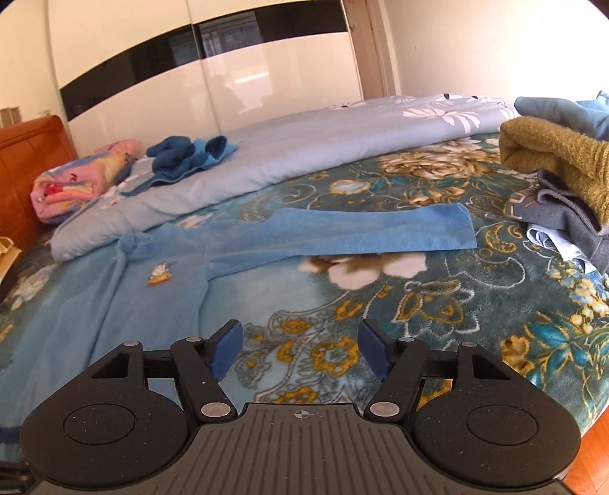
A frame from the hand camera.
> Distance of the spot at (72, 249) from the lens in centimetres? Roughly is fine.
I'd estimate 53 cm.
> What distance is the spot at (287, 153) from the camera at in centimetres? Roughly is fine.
It's 58 cm away.
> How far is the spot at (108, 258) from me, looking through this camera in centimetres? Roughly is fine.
Around 51 cm.
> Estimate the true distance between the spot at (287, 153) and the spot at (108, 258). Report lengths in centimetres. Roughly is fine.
About 45 cm, straight-line.
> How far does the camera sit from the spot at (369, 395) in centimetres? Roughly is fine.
About 18 cm.
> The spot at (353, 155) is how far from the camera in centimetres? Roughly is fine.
It's about 59 cm away.
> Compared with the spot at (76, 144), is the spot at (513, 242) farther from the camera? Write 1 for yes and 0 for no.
0
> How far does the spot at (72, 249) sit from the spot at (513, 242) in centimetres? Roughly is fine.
The distance is about 84 cm.
